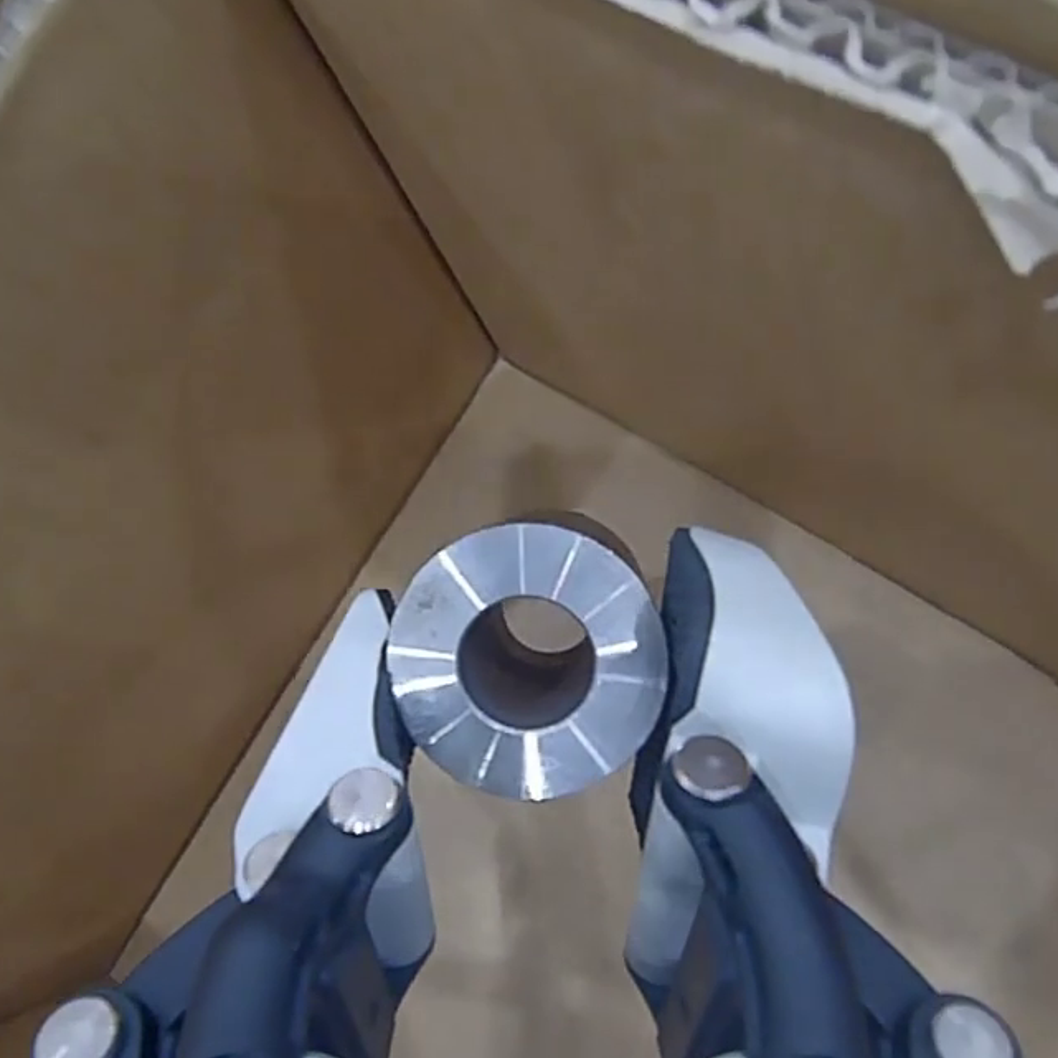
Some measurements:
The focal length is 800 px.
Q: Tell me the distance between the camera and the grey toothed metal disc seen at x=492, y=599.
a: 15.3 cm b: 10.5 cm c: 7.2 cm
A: b
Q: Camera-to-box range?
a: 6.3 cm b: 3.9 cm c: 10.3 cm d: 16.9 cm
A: a
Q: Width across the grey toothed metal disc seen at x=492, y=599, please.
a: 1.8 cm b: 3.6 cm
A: b
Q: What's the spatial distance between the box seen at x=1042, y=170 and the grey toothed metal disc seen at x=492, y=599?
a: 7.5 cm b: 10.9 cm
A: a
